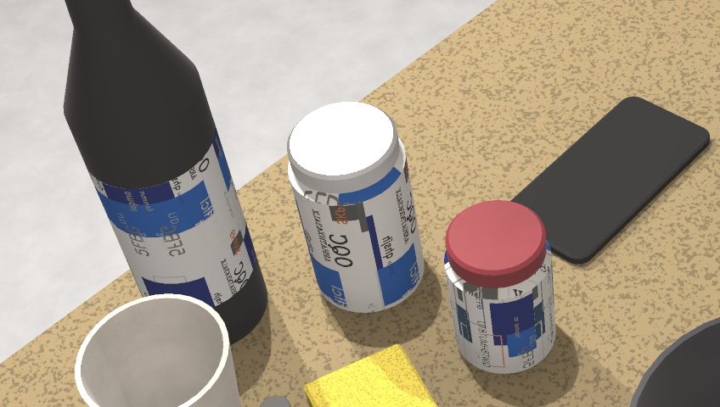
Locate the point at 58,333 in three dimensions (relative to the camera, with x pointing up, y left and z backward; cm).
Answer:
(-8.5, 19.7, -82.4)

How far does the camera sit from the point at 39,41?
2195 millimetres

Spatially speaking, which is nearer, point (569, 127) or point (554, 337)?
point (554, 337)

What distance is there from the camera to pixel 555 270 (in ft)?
2.623

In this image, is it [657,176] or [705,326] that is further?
[657,176]

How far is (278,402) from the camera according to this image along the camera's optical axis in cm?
69.2

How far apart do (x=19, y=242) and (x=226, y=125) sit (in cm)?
36.0

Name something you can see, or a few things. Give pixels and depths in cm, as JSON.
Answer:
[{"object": "jar", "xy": [500, 286], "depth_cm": 68.9}]

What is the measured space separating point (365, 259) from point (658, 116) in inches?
9.83

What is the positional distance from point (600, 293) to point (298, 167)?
0.209 metres

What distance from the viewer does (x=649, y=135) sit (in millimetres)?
857

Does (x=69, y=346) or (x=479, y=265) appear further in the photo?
(x=69, y=346)

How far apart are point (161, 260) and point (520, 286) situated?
207mm

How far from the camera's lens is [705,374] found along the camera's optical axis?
2.185 feet

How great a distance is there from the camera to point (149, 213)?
70.3 centimetres

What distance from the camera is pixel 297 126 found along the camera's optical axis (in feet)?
2.430

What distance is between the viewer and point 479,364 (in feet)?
2.448

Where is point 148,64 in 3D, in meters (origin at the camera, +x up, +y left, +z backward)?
(0.072, 0.110, -0.654)
